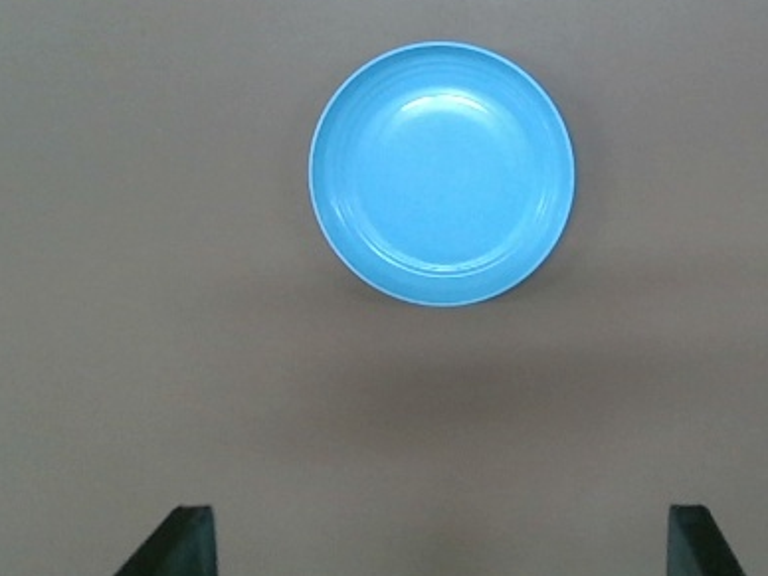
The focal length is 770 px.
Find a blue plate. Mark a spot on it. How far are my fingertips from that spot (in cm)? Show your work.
Where the fingertips would meet: at (444, 522), depth ≈ 16.4 cm
Blue plate: at (440, 145), depth ≈ 58.5 cm
Ahead = object depth − fingertip depth = 58.5 − 16.4 = 42.1 cm
Right of the fingertips ≈ -3.0 cm
Down from the fingertips ≈ -12.8 cm
Straight-line distance = √(ahead² + right² + down²) = √(42.1² + (-3.0)² + (-12.8)²) = 44.1 cm
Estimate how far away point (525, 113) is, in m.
0.574
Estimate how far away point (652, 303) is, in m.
0.613
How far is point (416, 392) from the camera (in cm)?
62.8
